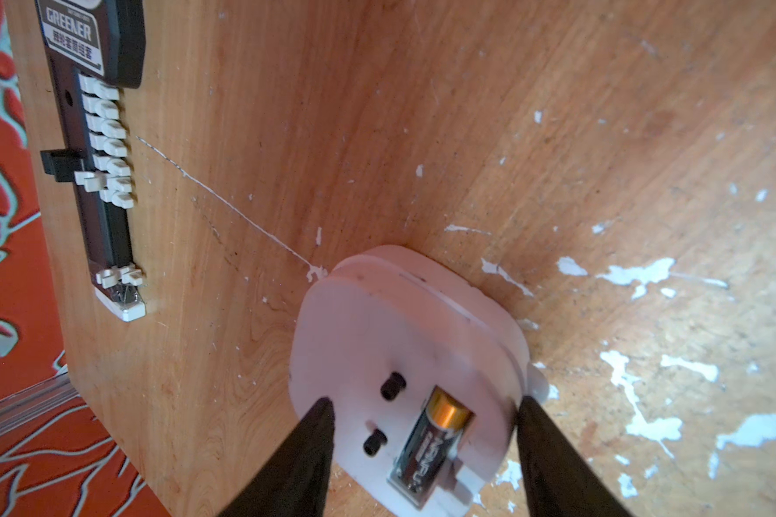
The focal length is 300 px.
The battery has a depth from the camera of 10 cm.
